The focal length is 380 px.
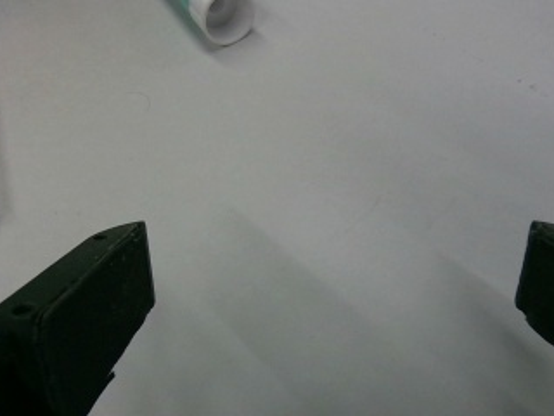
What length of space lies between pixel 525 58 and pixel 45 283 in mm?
180

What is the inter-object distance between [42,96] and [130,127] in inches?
2.00

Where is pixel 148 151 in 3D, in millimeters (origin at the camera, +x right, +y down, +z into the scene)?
(-50, -22, 151)

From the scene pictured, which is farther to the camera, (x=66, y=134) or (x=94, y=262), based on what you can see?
(x=66, y=134)

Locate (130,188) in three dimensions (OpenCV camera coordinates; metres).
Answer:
(-0.054, -0.007, 0.144)

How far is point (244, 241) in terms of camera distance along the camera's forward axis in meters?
0.127

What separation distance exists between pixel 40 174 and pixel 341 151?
0.118 metres

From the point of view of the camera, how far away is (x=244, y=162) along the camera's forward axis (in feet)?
0.468

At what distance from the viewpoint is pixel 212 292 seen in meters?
0.120

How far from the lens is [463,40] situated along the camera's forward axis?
157mm

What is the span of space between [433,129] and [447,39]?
0.167 feet

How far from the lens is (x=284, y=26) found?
0.176 meters

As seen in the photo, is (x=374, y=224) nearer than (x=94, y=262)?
No

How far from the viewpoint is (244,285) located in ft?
0.394

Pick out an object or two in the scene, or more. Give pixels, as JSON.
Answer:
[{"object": "glue stick", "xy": [215, 16]}]

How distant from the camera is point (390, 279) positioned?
4.50 inches

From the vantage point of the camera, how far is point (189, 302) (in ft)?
0.393
